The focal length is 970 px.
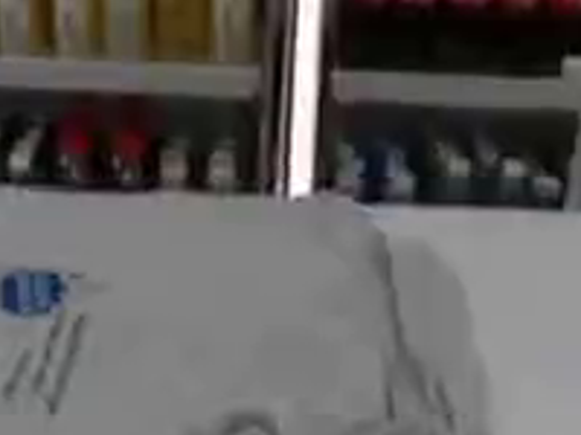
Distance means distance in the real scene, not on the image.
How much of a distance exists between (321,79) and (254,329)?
0.86 metres

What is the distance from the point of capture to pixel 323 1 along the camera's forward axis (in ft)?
4.06

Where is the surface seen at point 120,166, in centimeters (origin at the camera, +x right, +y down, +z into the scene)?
(-24.4, -7.1, 138.5)

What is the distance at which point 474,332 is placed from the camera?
47.5 centimetres

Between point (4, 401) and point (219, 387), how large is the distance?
89mm

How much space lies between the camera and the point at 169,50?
1.36 meters

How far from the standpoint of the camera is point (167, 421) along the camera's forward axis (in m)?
0.38

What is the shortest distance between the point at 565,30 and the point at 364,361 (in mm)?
1072

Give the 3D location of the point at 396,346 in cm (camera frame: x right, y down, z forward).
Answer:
(5.0, 6.2, 45.4)

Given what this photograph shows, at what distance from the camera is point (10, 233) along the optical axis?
552mm

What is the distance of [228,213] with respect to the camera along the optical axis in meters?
0.61

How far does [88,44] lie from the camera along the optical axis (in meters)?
1.34

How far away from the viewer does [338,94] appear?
53.52 inches

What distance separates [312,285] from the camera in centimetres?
50.9

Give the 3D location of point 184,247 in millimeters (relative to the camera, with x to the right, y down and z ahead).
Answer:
(-61, 18, 550)

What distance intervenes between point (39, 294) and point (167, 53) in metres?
0.92

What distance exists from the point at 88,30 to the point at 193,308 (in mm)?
937

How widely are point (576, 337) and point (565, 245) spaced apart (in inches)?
5.07
